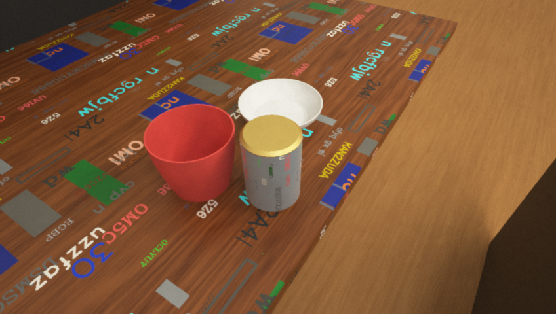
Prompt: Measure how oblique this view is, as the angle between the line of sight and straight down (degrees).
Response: 45 degrees

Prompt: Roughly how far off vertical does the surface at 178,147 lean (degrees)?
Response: 12 degrees

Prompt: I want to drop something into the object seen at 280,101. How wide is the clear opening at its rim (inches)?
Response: 5 inches

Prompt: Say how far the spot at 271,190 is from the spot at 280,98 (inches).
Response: 10 inches

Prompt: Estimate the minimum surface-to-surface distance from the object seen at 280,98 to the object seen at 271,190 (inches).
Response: 2 inches

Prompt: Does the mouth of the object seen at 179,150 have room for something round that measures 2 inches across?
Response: yes

